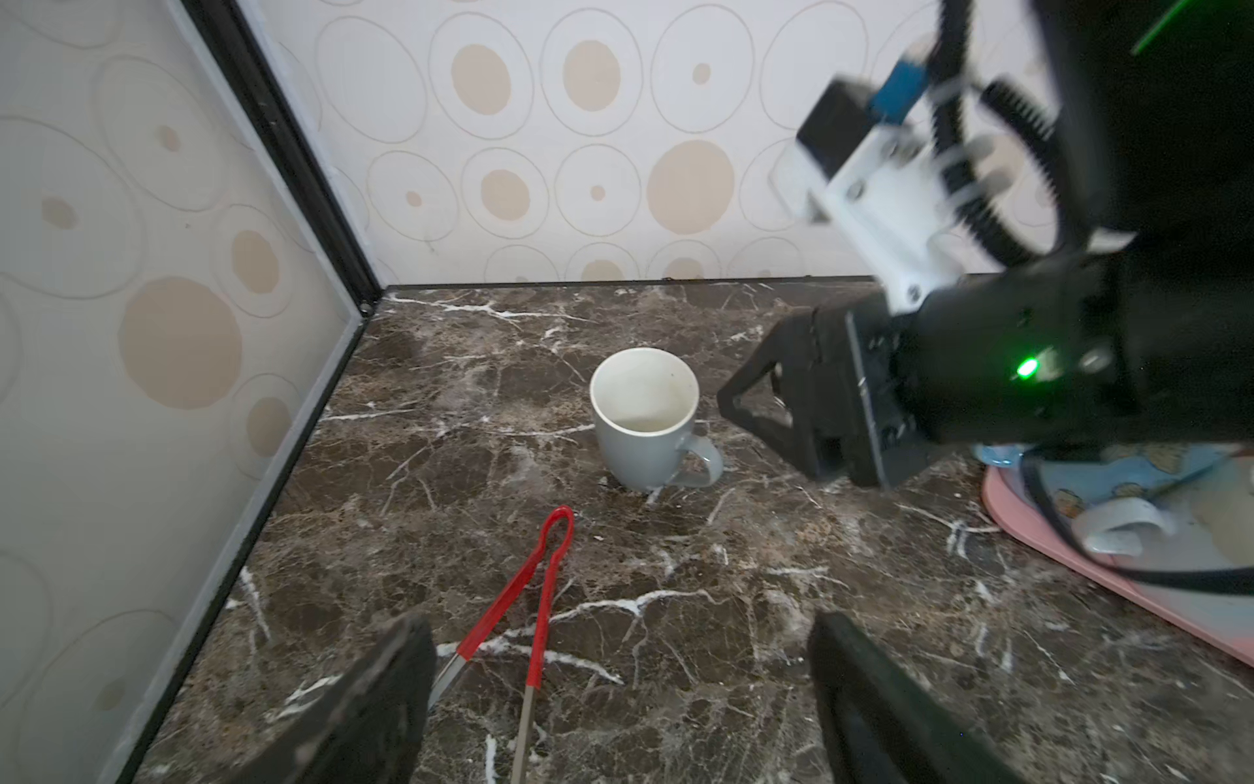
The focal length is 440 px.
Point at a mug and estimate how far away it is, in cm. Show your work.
Position in the image: (642, 390)
Edges: (627, 349), (671, 485)
Span in the image = sqrt((671 - 627)^2 + (485 - 349)^2) = 143 px
Physical span ≈ 11.2 cm
Distance from the camera = focal length * physical span / span in the image = 440 * 11.2 / 143 = 34.5 cm
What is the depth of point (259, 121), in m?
0.44
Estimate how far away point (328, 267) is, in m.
0.56
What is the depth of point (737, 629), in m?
0.32
